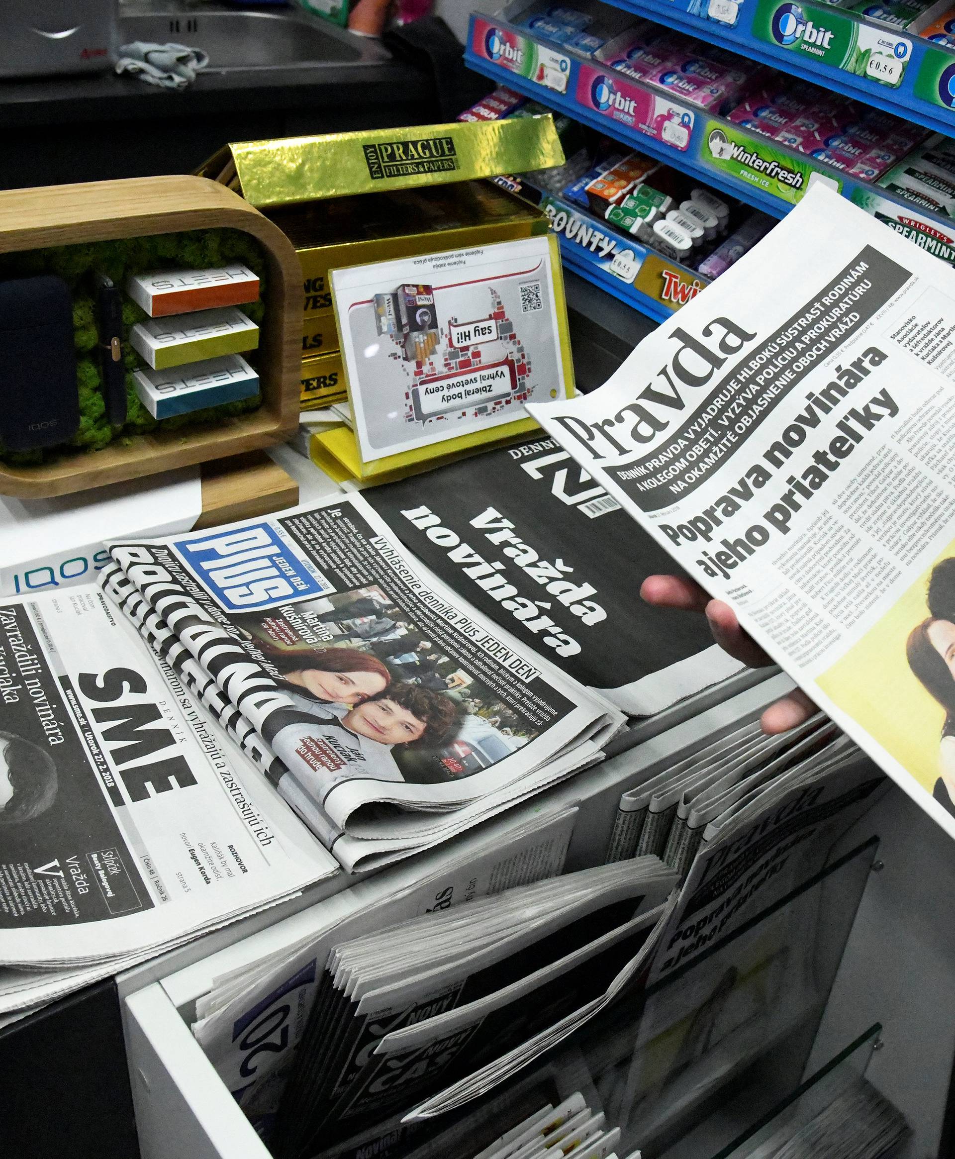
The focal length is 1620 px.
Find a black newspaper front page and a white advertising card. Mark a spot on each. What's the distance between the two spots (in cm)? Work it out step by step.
Black newspaper front page: pixel (553, 568), depth ≈ 120.3 cm
White advertising card: pixel (447, 343), depth ≈ 127.5 cm
Gap in the image plane ≈ 19.5 cm
Depth gap = 127.5 − 120.3 = 7.2 cm
Distance = √(gap in the image plane² + depth gap²) = √(19.5² + 7.2²) = 20.8 cm
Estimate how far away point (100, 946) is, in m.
0.910
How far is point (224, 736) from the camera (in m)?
1.033
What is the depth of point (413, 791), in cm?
98.1
